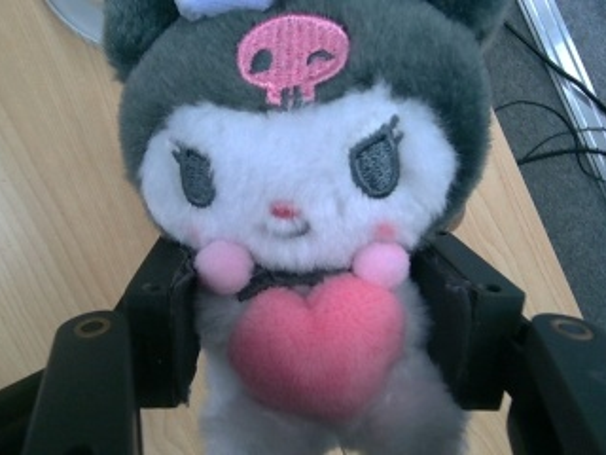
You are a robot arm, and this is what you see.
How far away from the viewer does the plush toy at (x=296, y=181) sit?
Roughly 7 cm.

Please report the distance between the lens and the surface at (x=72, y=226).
Somewhere near 30 cm.

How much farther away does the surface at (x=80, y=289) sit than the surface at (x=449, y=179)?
23 cm farther.

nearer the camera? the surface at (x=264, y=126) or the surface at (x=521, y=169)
The surface at (x=264, y=126) is nearer the lens.

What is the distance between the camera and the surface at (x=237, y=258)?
8 cm from the camera.

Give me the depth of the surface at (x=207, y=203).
Around 8 cm.

